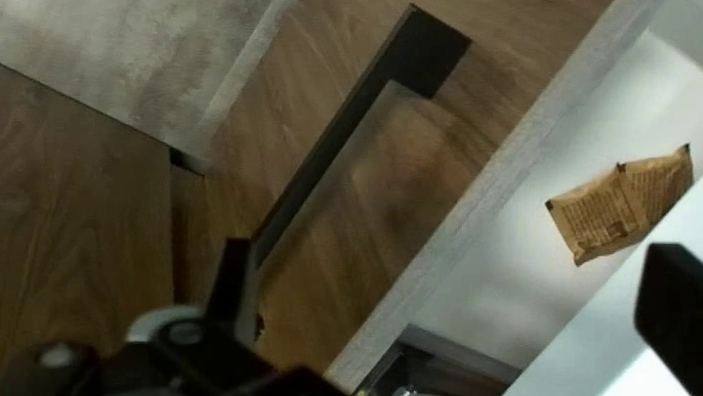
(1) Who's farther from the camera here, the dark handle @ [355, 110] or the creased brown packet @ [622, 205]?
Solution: creased brown packet
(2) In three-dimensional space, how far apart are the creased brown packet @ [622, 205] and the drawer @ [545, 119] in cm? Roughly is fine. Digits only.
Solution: 18
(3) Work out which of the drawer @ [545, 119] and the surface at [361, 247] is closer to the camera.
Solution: drawer @ [545, 119]
